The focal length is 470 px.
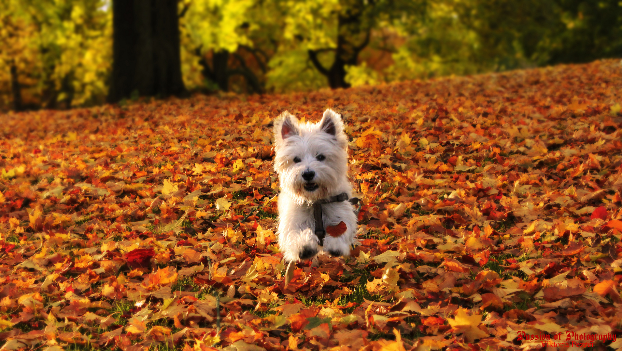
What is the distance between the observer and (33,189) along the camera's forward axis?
6.80 meters

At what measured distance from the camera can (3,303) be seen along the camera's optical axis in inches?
153

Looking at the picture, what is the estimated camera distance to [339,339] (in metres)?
3.23

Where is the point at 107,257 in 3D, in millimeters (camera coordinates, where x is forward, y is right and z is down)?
(4816, -2072, 839)

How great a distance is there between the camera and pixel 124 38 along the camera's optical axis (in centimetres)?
1552

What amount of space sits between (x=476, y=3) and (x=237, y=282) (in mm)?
24868

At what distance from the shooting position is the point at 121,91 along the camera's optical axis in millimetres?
15703

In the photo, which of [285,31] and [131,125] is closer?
[131,125]

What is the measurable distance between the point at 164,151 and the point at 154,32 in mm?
9055

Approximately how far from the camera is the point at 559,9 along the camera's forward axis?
2695 centimetres

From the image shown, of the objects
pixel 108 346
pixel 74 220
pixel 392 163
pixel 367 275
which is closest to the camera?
pixel 108 346

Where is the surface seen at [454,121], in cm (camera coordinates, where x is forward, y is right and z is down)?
(884, 268, -102)

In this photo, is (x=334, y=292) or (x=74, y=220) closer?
(x=334, y=292)

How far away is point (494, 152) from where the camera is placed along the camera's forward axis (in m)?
7.21

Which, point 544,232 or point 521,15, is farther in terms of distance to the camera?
point 521,15

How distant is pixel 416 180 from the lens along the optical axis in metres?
6.39

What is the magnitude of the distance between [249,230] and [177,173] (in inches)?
88.1

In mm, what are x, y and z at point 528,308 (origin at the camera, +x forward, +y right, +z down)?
(3596, 1653, 1013)

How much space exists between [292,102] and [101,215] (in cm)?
730

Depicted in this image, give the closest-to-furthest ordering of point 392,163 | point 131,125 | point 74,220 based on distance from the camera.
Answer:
point 74,220, point 392,163, point 131,125

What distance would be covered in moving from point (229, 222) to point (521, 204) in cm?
346

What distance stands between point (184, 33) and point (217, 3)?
3868mm

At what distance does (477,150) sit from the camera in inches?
294
